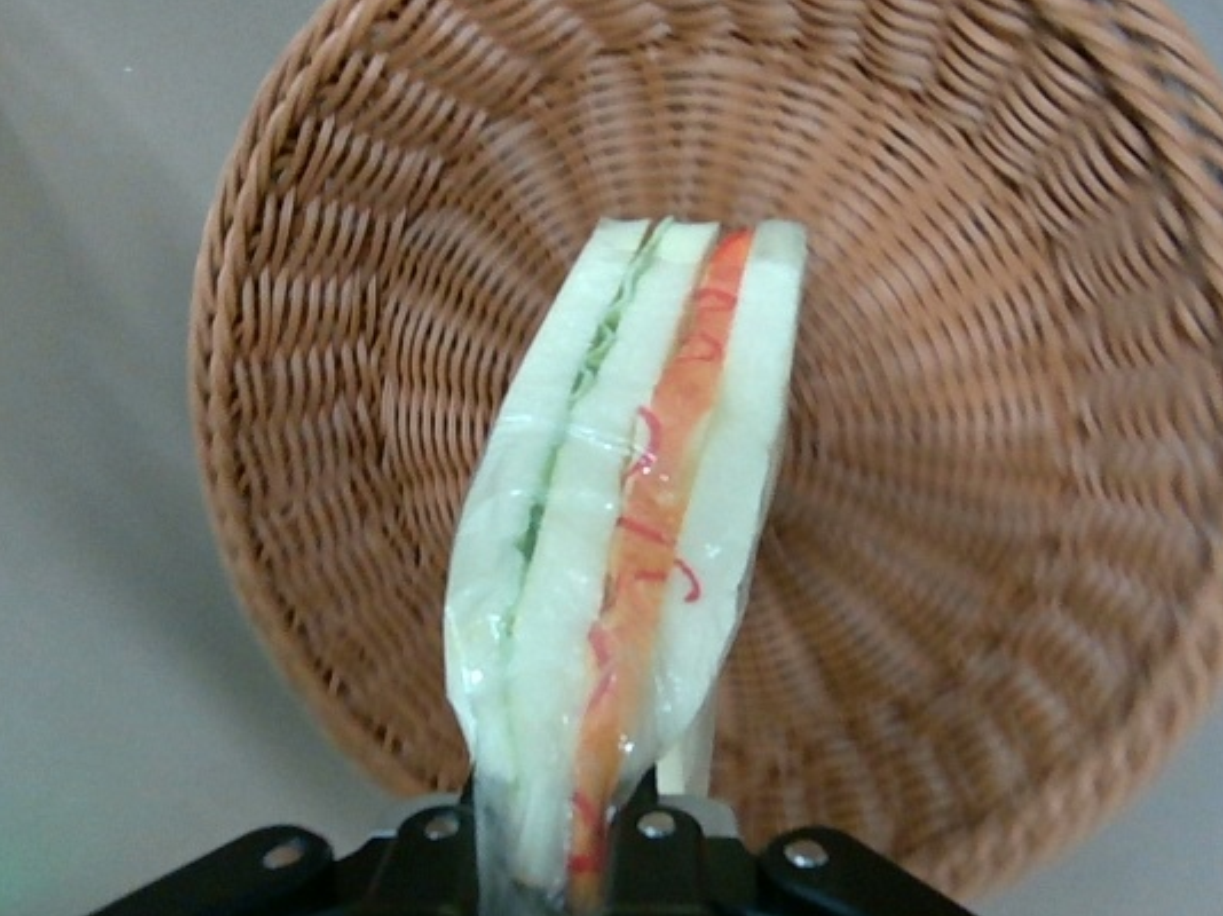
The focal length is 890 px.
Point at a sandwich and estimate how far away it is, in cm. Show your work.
Position in the image: (626, 573)
Endpoints: (464, 514), (747, 581)
Size in the image = √((747 − 464)² + (581 − 514)²) = 291 px
Actual size ≈ 4.9 cm
Distance = focal length × actual size / size in the image = 890 × 4.9 / 291 = 15.0 cm
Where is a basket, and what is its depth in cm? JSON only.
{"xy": [1004, 367], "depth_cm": 24.7}
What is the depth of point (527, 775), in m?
0.128
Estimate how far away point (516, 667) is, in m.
0.135
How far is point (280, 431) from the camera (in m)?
0.279
